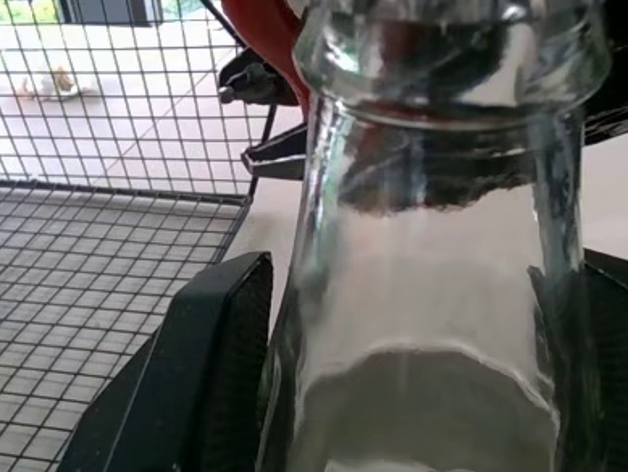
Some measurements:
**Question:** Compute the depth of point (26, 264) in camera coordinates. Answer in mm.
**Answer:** 326 mm

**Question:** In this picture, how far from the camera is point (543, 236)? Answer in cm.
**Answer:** 6.9 cm

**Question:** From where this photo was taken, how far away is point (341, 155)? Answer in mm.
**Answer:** 74 mm

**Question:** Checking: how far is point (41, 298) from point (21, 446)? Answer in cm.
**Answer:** 8.7 cm

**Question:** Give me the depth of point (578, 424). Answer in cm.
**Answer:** 7.2 cm

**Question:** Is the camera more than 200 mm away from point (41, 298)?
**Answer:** yep

